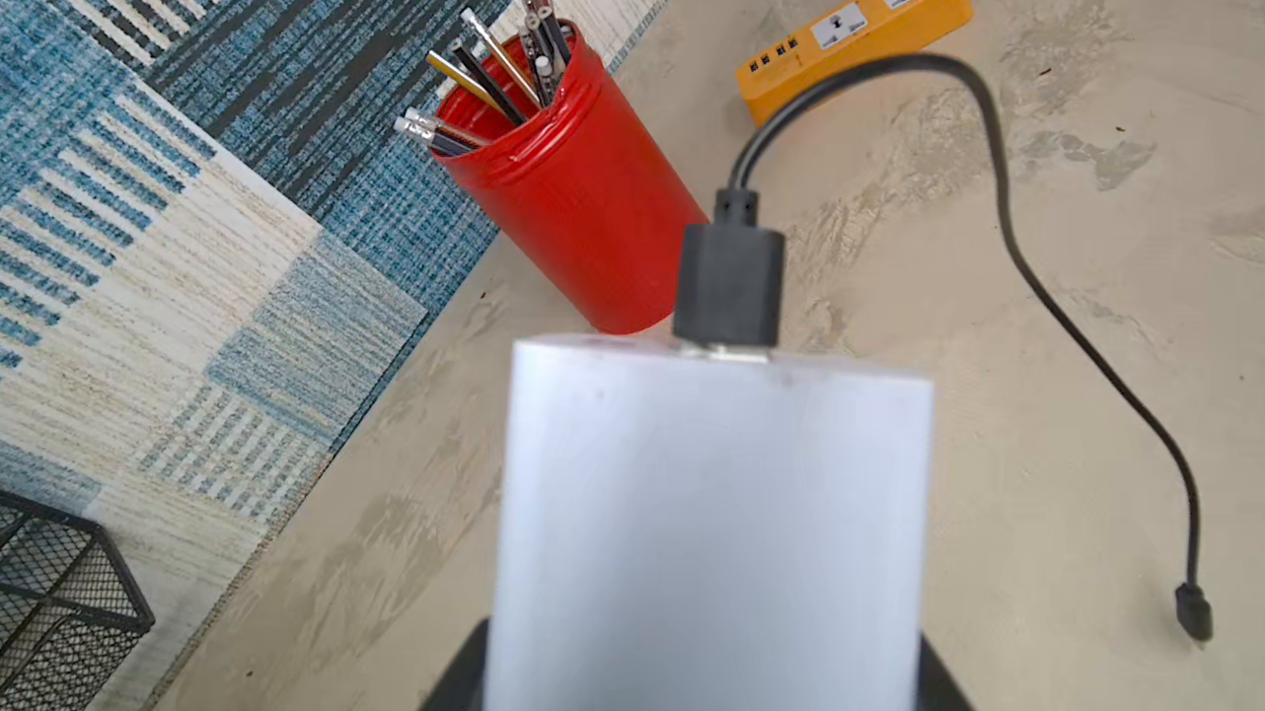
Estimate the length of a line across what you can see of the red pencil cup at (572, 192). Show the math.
Physical span ≈ 9.4 cm
Opposite edges: (511, 236), (651, 138)
Apparent span = √((651 − 511)² + (236 − 138)²) = 171 px
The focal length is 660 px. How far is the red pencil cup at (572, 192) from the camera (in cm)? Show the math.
Distance from the camera = focal length × physical span ÷ apparent span = 660 × 9.4 ÷ 171 = 36.3 cm
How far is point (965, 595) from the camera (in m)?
0.250
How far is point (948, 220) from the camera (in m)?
0.355
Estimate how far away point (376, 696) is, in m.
0.359
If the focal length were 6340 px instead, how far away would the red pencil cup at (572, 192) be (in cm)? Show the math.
Distance from the camera = focal length × physical span ÷ apparent span = 6340 × 9.4 ÷ 171 = 348.5 cm
